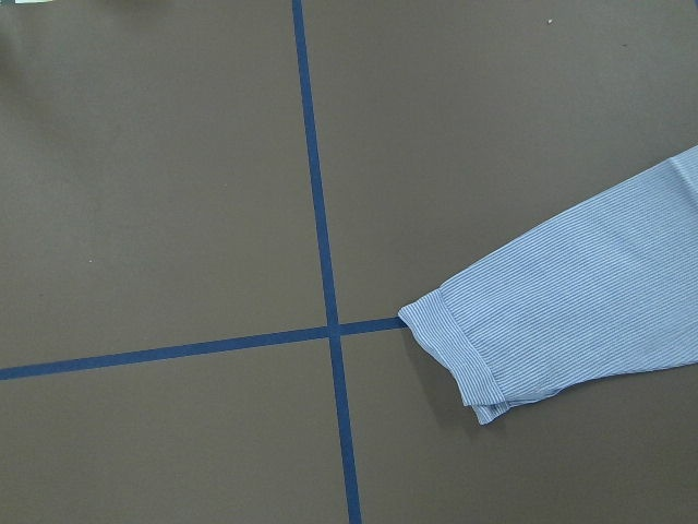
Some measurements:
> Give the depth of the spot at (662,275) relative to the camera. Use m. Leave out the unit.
0.434
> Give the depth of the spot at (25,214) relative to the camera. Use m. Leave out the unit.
0.485
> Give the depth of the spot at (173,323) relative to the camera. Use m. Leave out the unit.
0.450
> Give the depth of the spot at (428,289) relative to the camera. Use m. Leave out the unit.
0.444
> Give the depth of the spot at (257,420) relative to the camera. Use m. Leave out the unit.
0.425
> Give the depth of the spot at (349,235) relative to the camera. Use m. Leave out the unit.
0.460
